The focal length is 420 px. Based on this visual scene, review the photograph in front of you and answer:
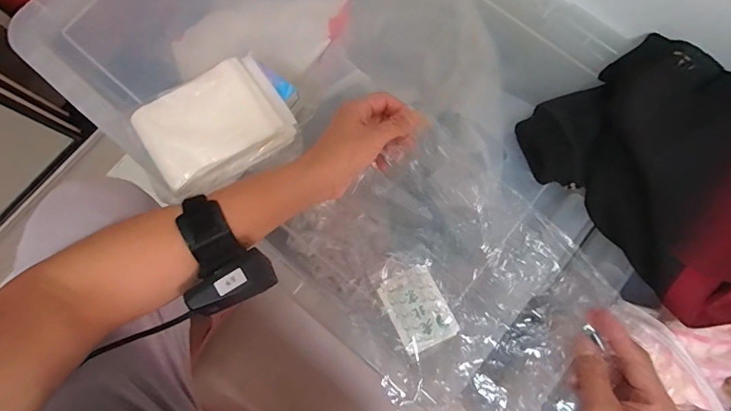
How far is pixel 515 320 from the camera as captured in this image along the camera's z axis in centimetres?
42.7

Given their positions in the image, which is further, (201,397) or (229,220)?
(201,397)

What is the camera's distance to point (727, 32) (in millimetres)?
497

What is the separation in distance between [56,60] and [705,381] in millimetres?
764

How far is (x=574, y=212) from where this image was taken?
1.541 feet

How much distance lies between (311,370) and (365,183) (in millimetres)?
507

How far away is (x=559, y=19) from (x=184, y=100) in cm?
44.8

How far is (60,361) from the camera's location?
0.907 ft

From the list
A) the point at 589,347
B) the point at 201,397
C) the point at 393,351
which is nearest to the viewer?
the point at 589,347

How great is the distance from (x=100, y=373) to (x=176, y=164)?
19.9cm

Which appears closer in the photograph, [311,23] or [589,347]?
[589,347]

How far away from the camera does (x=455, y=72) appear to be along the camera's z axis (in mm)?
535

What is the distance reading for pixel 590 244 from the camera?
48.1 centimetres

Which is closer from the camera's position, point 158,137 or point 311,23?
point 158,137

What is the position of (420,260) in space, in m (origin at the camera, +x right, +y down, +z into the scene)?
(0.058, 0.058, 0.447)

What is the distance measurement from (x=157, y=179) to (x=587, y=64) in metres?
0.502

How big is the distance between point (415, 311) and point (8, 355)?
1.090ft

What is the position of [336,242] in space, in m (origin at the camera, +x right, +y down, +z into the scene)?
(-0.032, 0.039, 0.449)

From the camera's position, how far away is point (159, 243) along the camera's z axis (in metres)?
0.321

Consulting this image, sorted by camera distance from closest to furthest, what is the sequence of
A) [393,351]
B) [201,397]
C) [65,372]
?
[65,372] → [393,351] → [201,397]

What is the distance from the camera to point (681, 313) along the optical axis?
0.390 m

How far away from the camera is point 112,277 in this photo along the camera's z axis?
0.308 m

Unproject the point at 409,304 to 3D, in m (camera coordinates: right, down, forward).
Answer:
(0.046, 0.104, 0.444)
